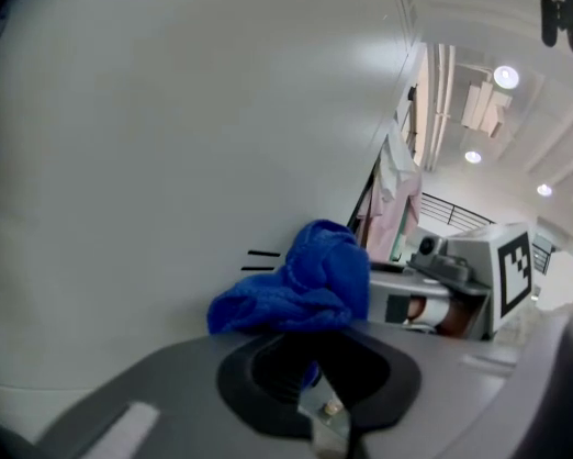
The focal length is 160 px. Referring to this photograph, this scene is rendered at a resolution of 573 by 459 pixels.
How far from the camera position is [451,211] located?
3.73 m

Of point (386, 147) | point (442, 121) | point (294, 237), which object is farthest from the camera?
point (442, 121)

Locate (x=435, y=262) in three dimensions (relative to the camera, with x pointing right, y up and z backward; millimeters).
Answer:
(122, -28, -104)

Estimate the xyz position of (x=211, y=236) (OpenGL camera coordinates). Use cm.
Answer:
(-3.6, -0.3, -7.6)

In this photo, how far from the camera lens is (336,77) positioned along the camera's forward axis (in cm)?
8.2

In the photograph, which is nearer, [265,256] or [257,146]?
[257,146]

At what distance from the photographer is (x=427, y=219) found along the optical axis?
426.3cm

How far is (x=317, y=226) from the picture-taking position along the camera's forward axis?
0.394ft

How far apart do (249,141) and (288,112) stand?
0.088ft

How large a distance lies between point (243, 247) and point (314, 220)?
64 millimetres

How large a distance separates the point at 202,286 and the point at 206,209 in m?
0.04

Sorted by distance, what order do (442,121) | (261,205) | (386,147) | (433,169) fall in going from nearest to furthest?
(261,205) → (386,147) → (442,121) → (433,169)

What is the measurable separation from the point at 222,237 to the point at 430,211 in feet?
20.59

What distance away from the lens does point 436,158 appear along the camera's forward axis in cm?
366.7

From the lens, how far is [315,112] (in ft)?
0.28

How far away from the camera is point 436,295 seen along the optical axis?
0.251ft

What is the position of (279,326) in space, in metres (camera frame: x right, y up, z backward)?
(-0.005, -0.051, -0.080)

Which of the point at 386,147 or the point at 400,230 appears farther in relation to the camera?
the point at 400,230

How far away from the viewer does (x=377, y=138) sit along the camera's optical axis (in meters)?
0.16

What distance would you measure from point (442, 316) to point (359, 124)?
0.547 feet

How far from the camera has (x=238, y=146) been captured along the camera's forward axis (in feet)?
0.22

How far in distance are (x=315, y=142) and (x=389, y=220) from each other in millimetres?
844

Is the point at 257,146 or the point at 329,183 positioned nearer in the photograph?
the point at 257,146
